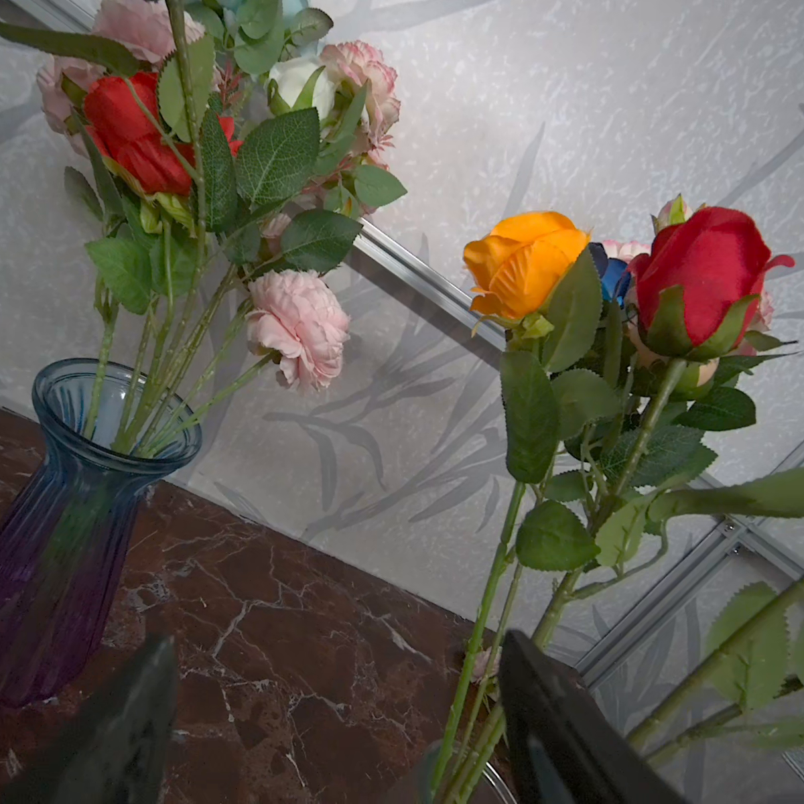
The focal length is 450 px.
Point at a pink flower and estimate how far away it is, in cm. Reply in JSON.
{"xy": [300, 319], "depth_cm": 27.5}
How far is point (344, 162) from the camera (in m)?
0.39
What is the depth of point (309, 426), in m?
0.64
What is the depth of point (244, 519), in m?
0.63
